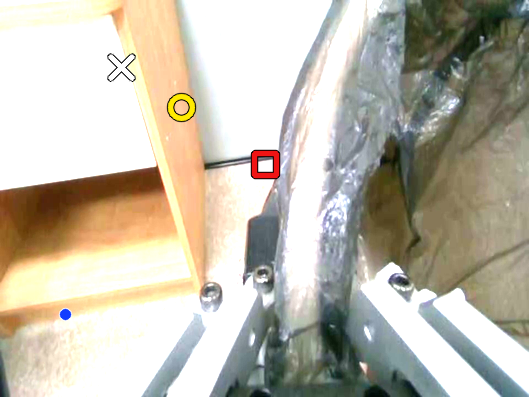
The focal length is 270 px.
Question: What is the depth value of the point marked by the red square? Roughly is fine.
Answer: 30 inches

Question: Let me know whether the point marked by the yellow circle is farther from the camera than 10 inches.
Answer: Yes

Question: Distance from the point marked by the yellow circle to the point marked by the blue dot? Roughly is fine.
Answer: 15 inches

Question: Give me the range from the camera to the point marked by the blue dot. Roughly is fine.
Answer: 21 inches

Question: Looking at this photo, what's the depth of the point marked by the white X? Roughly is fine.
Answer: 10 inches

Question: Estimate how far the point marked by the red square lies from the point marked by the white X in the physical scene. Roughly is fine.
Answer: 21 inches

